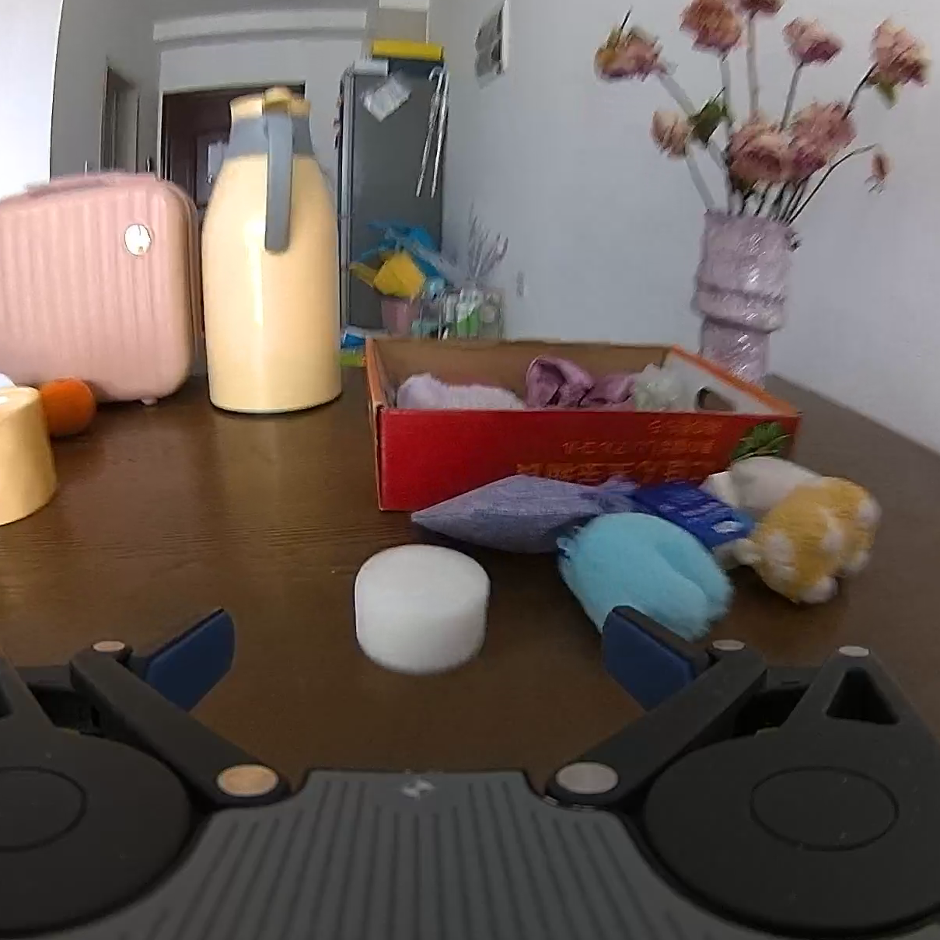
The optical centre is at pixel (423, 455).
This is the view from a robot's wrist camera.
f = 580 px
Prompt: What would the coordinates of the white foam puck be in the camera's reference frame (x right, y up, z backward), in centimeters?
Response: (0.1, -5.8, -24.0)

Prompt: position of the cream jug wrt camera, x right, y up, z backward, units centimeters?
Response: (-13.3, 18.7, -49.2)

Prompt: What are the coordinates, in centimeters, of the purple-grey pouch in a camera-centered frame with axes x right, y up, z backward?
Response: (4.6, -2.1, -29.1)

Prompt: Report x, y, z in centimeters for the light blue plush, relative to the camera, with axes x right, y up, z backward.
Response: (10.8, -5.0, -26.1)

